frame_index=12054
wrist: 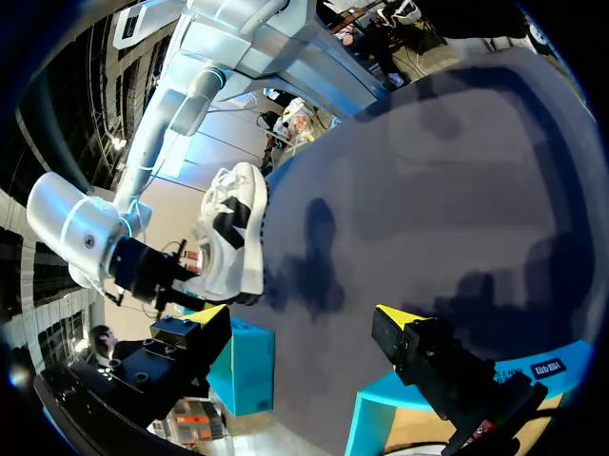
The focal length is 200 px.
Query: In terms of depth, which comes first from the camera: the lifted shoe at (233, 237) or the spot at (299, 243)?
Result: lifted shoe at (233, 237)
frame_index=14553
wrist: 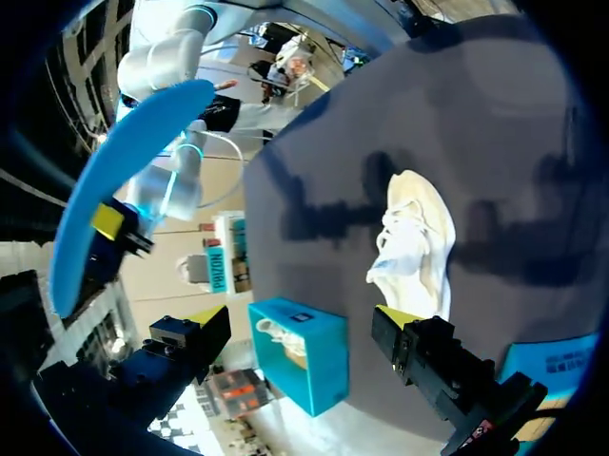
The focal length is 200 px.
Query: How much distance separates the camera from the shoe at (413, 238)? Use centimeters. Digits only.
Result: 24.0
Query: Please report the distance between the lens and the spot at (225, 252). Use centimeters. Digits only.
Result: 167.7
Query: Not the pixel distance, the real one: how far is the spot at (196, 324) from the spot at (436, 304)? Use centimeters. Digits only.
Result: 29.3
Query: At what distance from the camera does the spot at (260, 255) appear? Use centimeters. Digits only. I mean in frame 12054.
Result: 31.2
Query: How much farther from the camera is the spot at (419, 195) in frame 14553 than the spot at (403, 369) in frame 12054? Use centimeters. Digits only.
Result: 20.4
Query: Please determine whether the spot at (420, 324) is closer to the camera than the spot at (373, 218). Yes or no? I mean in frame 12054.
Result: Yes
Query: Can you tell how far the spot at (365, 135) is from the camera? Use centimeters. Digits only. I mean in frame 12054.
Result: 47.2
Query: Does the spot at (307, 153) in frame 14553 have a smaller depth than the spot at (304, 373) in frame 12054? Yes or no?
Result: No
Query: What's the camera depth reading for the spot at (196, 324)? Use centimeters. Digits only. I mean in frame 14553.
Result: 7.3
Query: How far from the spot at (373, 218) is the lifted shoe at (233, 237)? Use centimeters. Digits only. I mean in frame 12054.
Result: 28.1
